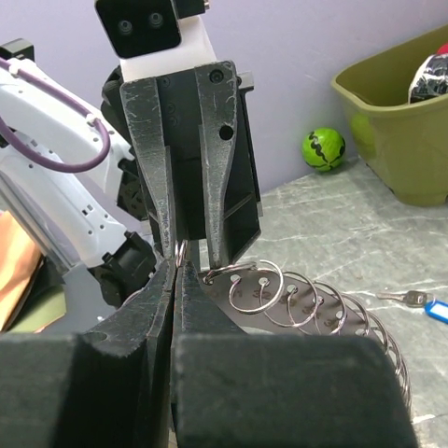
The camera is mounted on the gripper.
To crop the green ball out of the photo while keeping the small silver key seen at 416,299, which edge should you trim from: bottom or top?

top

In image coordinates where y increases downward, which object has the bigger y value: the blue tag seen at 442,312 or the green ball?

the blue tag

Comparing closeness to the camera, which of these claims is a mistake: the green ball is nearer or the small silver key seen at 416,299 is nearer?

the green ball is nearer

After rotating the frame by 180°, which direction from the green ball, left or right, would you look to find the blue tag seen at 442,312?

left

Suppose a cable pulls the blue tag seen at 442,312 and the green ball toward the lens at the same speed. Does the blue tag seen at 442,312 arrive first?

yes

If the green ball stays put and the blue tag seen at 442,312 is nudged sideways toward it, is the blue tag seen at 442,312 nudged right or left?

left

